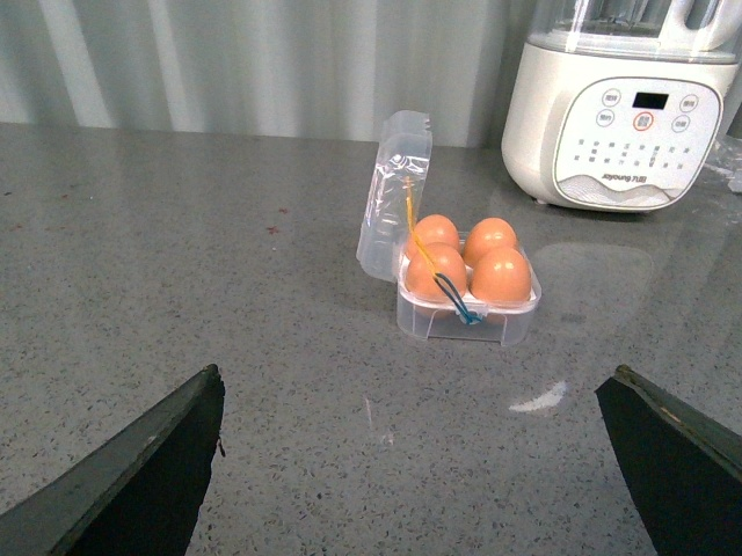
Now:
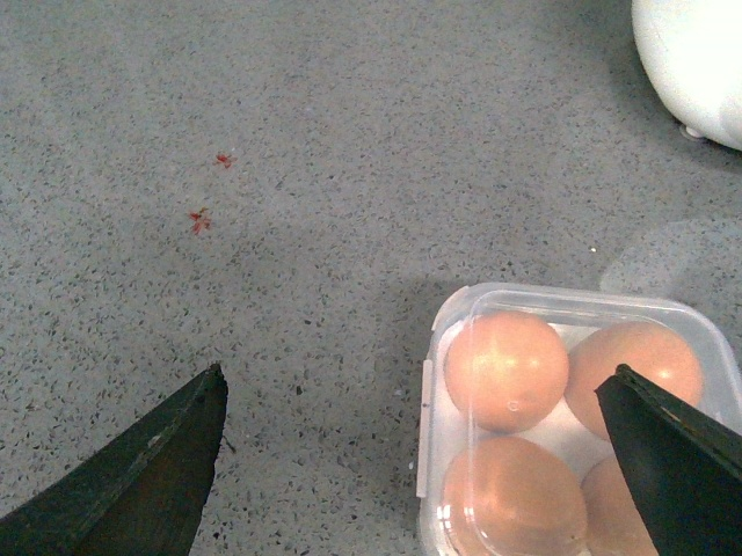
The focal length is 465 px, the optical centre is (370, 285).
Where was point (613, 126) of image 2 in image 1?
[498, 201]
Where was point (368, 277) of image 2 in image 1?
hidden
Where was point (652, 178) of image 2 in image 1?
[519, 218]
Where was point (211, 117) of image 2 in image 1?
[274, 197]
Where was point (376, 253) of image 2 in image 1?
hidden
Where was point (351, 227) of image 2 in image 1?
[356, 233]
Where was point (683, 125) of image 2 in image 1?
[535, 199]
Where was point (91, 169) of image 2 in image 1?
[211, 214]
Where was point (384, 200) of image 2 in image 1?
hidden
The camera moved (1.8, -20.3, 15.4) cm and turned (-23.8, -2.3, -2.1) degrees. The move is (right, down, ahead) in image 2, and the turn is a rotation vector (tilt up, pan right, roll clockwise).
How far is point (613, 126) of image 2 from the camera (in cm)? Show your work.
Match in image 1: (498, 201)
Lens distortion: small
Without the rotation = (498, 201) rotated by (23.8, 2.3, 2.1) degrees = (552, -25)
Shift in y = -25 - 126 = -151 px
Pixels from centre = -25 - 285 = -310 px
Depth = (focal length × move down - pixels from centre × move ahead) / shift = (465 × (-20.3) - (-310) × 15.4) / (-151) = (-9439.5 - (-4774)) / (-151) = -4665.5 / (-151) = 30.9 cm
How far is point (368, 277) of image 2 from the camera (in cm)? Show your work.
Match in image 1: hidden, so can't triangulate
Estimated depth ≈ 22.9 cm
